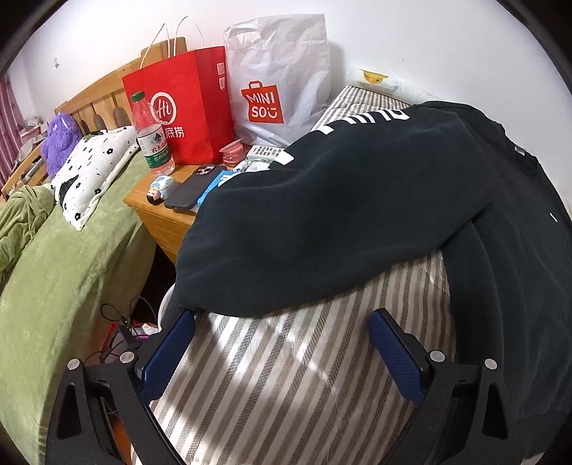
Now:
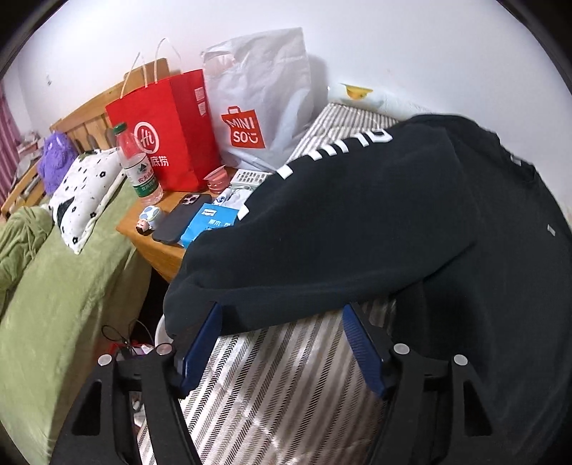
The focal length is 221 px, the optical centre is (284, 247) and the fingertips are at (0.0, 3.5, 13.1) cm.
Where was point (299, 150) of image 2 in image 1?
[327, 118]
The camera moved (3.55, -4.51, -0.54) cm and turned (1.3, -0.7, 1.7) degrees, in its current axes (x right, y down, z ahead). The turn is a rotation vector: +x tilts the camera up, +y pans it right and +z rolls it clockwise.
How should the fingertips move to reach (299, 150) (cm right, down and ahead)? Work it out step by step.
Same point in image 1: (327, 118)
Lens distortion: too large to triangulate
Estimated depth ~ 27.2 cm
Right of the camera ~ 1.9 cm
Down from the camera ~ -12.8 cm
Offset = (right, down, depth) - fingertips = (1.9, -12.8, 27.2) - (0.0, 3.5, 13.1) = (1.9, -16.3, 14.1) cm
Would closing now pinch that exact spot? no
